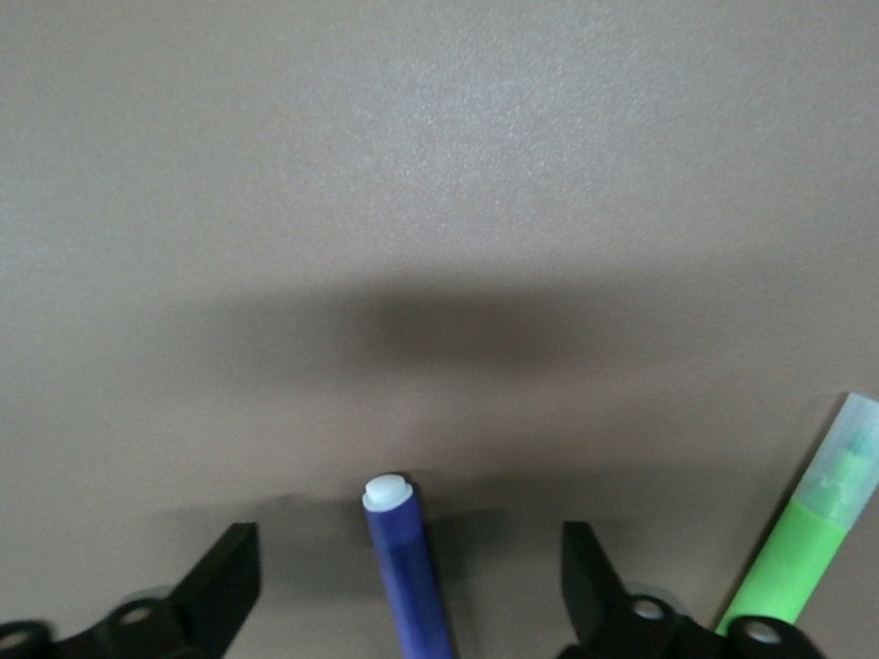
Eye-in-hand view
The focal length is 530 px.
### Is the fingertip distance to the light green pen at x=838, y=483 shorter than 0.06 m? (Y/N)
N.

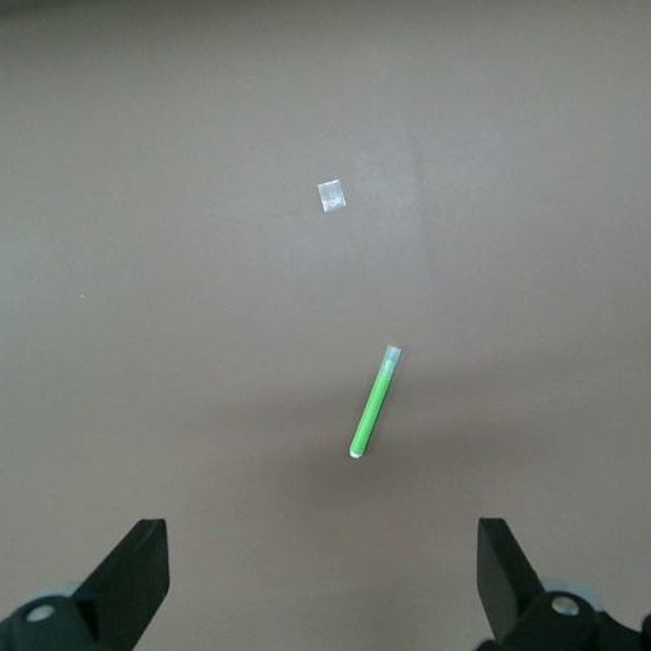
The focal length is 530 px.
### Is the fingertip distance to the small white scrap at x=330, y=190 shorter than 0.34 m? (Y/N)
N.

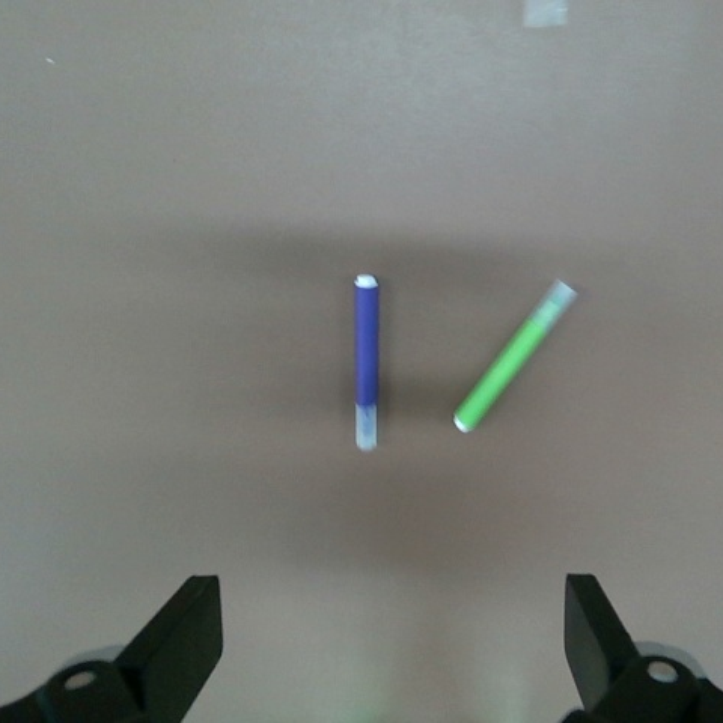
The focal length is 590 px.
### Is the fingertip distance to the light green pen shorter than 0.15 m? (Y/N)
N.

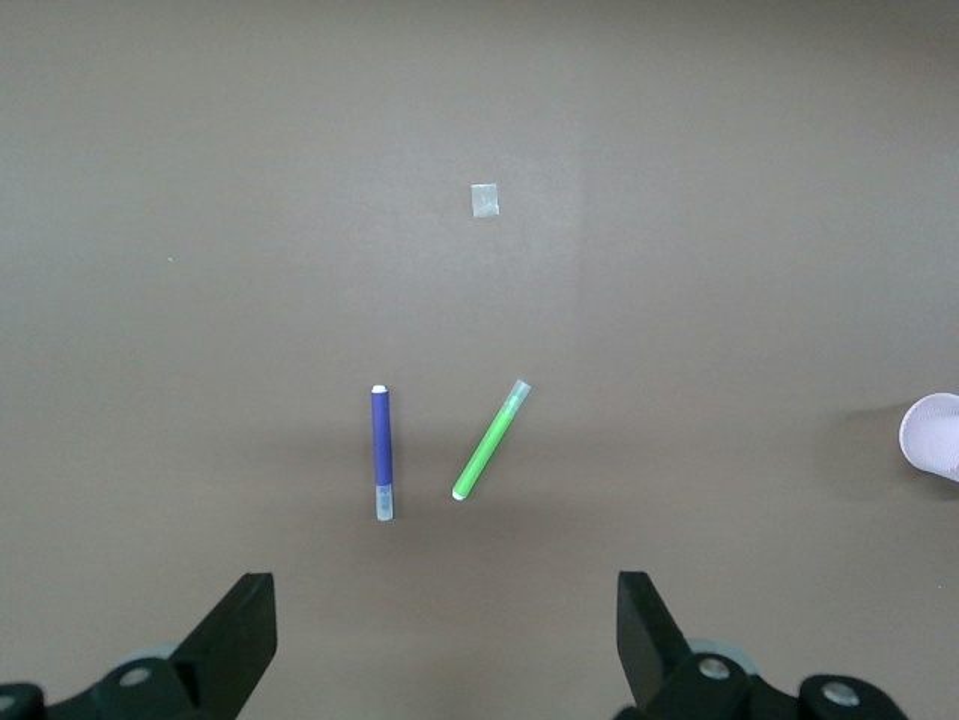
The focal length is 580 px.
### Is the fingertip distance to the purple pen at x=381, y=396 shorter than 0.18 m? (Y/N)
N.

